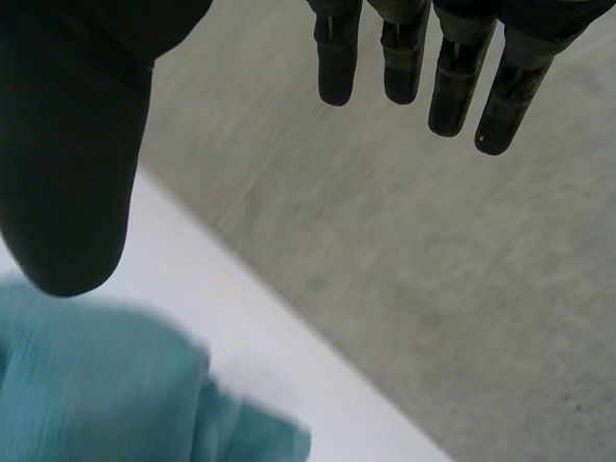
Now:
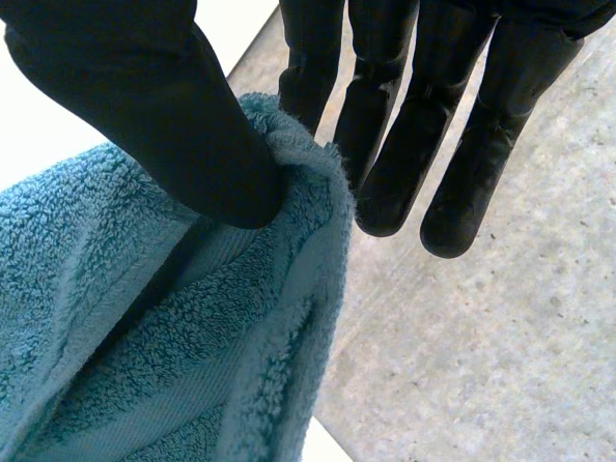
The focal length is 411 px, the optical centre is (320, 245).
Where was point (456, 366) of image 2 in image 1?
[354, 194]
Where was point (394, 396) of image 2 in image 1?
[300, 227]
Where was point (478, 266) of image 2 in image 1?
[376, 97]
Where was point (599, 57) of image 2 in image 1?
out of view
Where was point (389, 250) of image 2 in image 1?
[291, 85]
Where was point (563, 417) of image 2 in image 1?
[442, 231]
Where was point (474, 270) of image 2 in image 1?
[372, 101]
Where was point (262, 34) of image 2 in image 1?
out of view
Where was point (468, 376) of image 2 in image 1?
[364, 203]
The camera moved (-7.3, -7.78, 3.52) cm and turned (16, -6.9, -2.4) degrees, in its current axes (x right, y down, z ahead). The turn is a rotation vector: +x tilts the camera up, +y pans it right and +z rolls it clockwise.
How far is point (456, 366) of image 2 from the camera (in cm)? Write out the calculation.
Same point in image 1: (354, 194)
Lens distortion: small
Without the rotation = (354, 194) rotated by (-16, 6.9, 2.4) degrees = (405, 312)
Disparity in y = 312 - 366 = -54 px
Pixels from centre = 312 - 245 = 67 px
Depth = (focal length · move down - pixels from centre · move ahead) / disparity = (411 · (-7.78) - 67 · 3.52) / (-54) = (-3197.58 - 235.84) / (-54) = -3433.42 / (-54) = 63.6 cm
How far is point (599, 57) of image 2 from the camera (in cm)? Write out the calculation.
Same point in image 1: out of view, so can't triangulate
Depth by eye ≈ 60.8 cm
